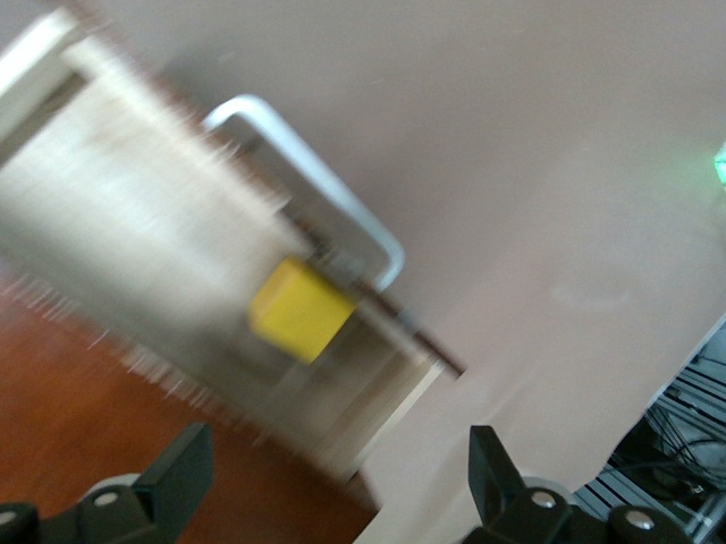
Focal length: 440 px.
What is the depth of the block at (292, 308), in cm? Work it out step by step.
Real size ≈ 6.7 cm
Opposite edges: (263, 285), (331, 339)
Size in the image = √((331 − 263)² + (339 − 285)²) = 87 px
Depth = focal length × real size / size in the image = 440 × 6.7 / 87 = 33.9 cm
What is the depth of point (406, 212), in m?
0.491
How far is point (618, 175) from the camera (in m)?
0.583
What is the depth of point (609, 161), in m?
0.571
